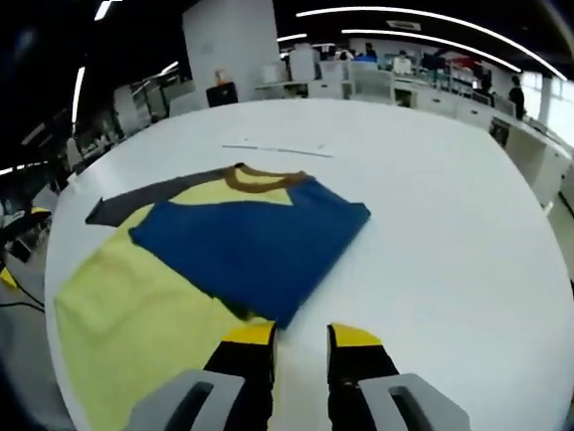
Check which of the spot at (422,192) and the spot at (416,285) is farther from the camera.
the spot at (422,192)
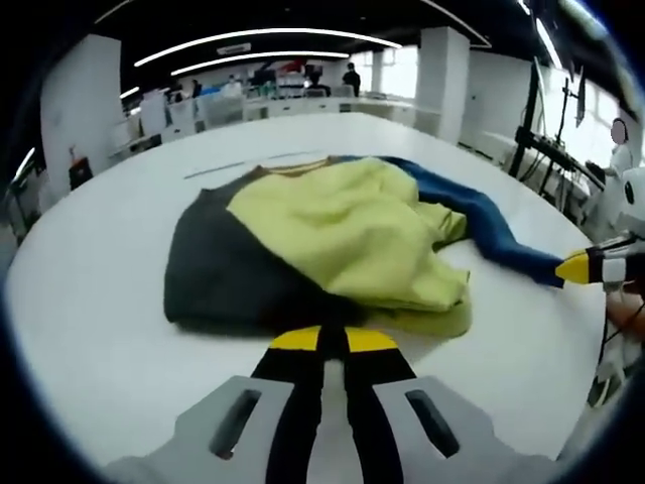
Check which of the spot at (460,142) and the spot at (251,184) is farther from the camera.
the spot at (460,142)
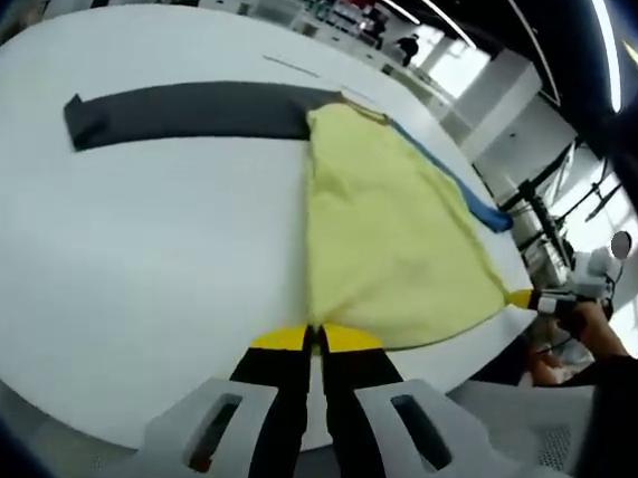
Check which of the spot at (255,385) and the spot at (177,97) is farther from the camera.
the spot at (177,97)
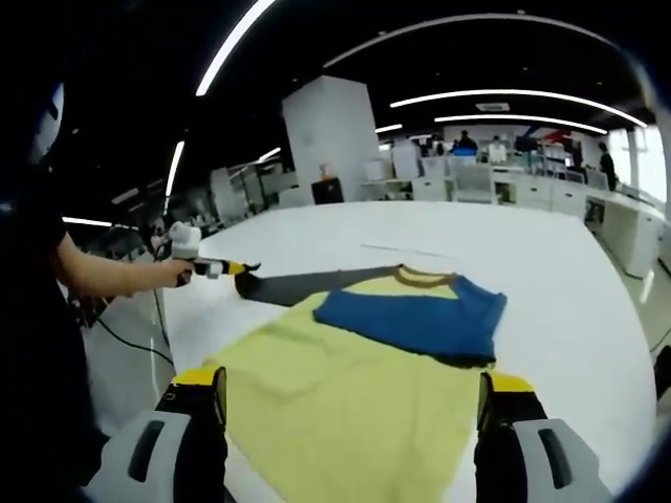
Check which of the spot at (444,421) and the spot at (517,271) is farther from the camera.
the spot at (517,271)
